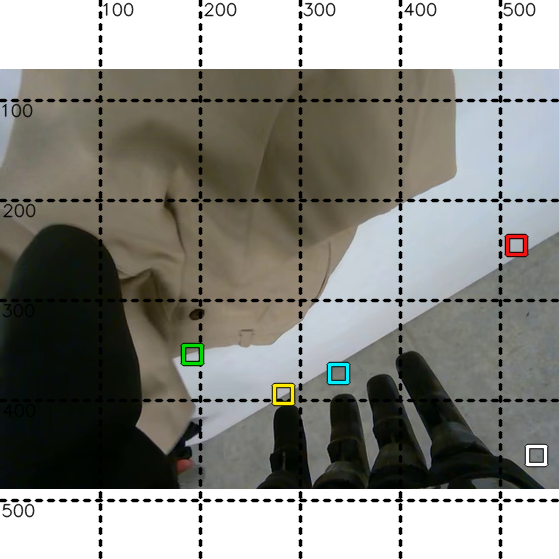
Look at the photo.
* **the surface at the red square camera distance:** 23.7 inches
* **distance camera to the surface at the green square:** 18.7 inches
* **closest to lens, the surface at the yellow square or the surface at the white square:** the surface at the white square
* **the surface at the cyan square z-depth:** 31.7 inches
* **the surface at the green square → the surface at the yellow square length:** 17.4 inches
